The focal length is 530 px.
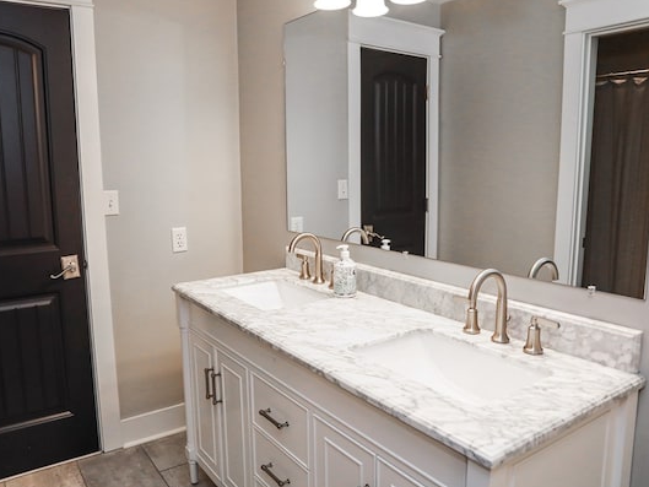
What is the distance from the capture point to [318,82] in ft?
7.42

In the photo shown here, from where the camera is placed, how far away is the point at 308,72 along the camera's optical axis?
7.57 feet

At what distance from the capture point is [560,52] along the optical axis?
4.56 ft

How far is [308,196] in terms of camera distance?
7.84 ft

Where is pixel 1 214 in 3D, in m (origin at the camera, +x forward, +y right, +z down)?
(2.19, -1.37, -0.12)

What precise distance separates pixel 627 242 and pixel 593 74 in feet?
1.37

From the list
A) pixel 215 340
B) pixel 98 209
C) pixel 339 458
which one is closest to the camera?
pixel 339 458

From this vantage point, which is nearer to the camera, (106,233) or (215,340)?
(215,340)

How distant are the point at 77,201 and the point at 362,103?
52.6 inches

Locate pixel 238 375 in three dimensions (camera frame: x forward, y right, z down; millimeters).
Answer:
(1802, -292, 450)

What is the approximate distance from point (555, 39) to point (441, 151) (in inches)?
18.4

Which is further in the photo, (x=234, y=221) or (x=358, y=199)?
(x=234, y=221)

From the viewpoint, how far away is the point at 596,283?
1.37 m

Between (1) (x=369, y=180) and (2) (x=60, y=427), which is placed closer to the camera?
(1) (x=369, y=180)

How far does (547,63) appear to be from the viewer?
55.9 inches

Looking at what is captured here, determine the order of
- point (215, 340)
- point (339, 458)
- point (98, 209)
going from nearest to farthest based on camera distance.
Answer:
point (339, 458)
point (215, 340)
point (98, 209)

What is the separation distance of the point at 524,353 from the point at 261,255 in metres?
1.60

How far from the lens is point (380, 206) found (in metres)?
2.02

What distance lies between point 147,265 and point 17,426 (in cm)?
92

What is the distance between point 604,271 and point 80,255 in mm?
2078

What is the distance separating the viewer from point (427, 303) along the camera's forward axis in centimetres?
179

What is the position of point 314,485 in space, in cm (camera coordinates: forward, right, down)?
(148, -3, 66)

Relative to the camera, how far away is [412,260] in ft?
6.23
